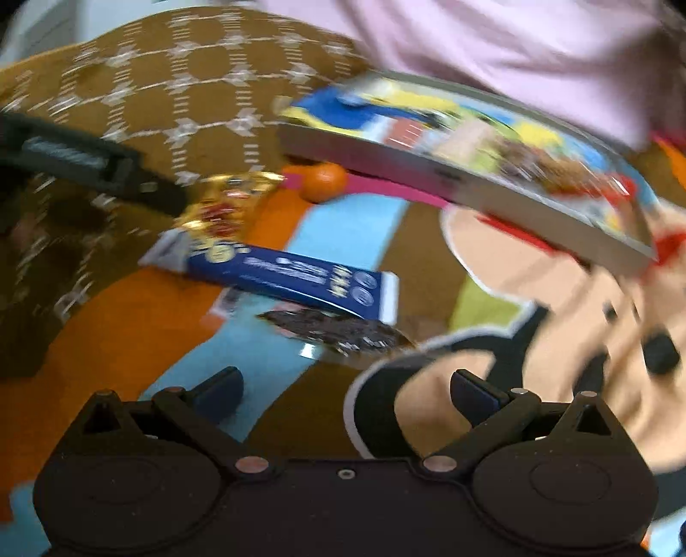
1. What's the camera's distance to the dark snack wrapper at (x=339, y=332), in inches? No need to be exact.
7
2. Estimate the real-world distance between the point at (x=103, y=262) and the dark snack wrapper at (x=339, y=332). Answer in inches. No need to be exact.
7
3. Estimate how far the point at (x=259, y=89) lies from the point at (x=599, y=241) in the physical scene. Answer in inches. No need to be exact.
15
4. camera distance: the point at (x=429, y=259) less than the point at (x=514, y=82)?
Yes.
5. the depth at the point at (x=259, y=89), in inches? No need to be exact.
12
